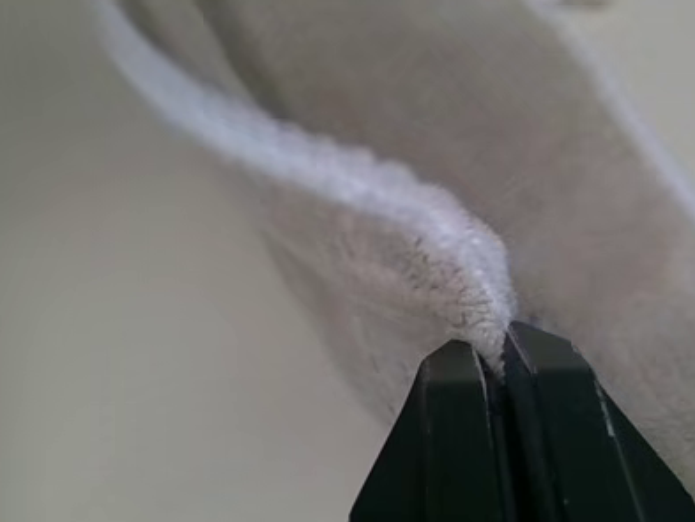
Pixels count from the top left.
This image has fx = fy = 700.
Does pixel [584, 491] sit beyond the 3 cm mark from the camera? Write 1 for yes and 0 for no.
1

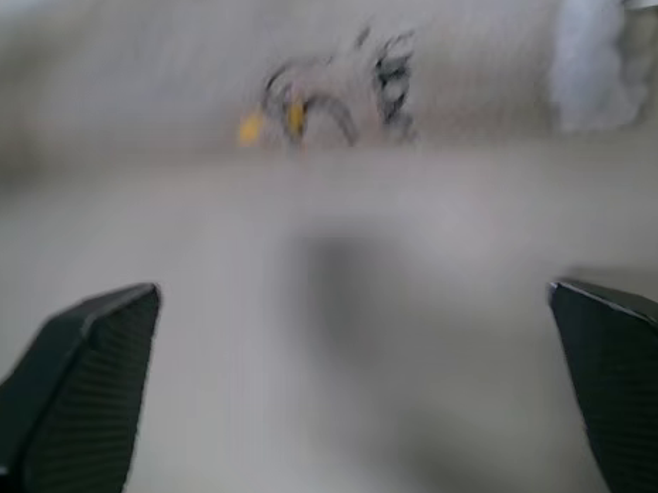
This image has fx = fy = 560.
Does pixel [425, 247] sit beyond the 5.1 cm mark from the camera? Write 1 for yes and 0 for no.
1

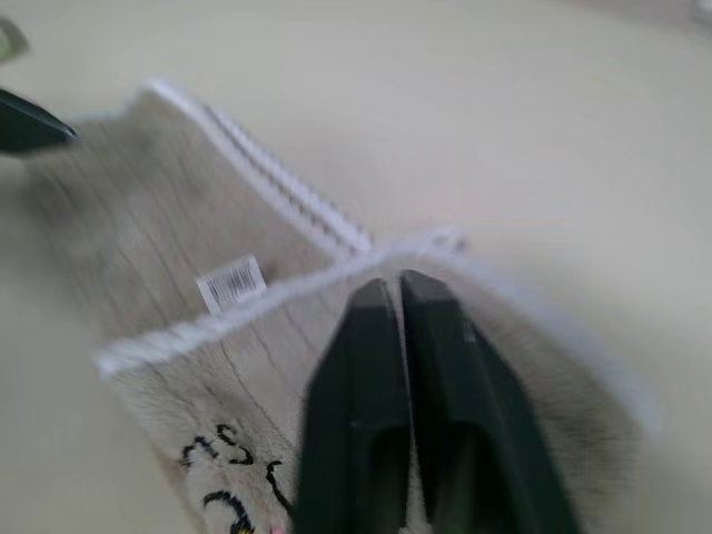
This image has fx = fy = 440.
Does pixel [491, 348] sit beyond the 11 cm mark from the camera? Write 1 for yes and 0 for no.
0

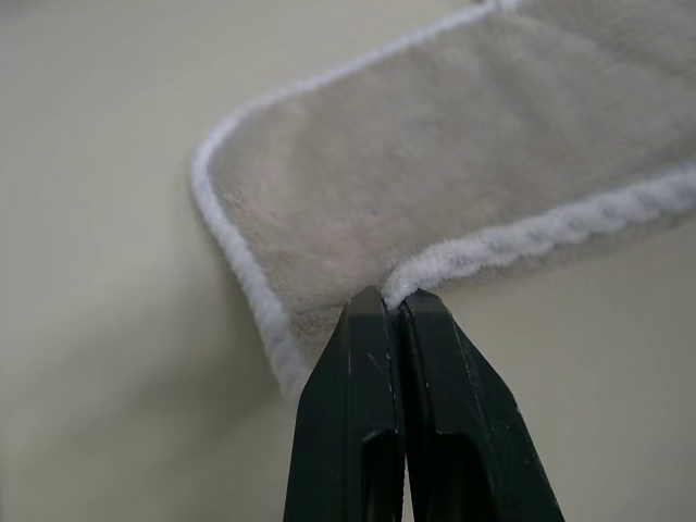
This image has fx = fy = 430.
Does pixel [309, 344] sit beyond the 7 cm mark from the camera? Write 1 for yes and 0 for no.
1

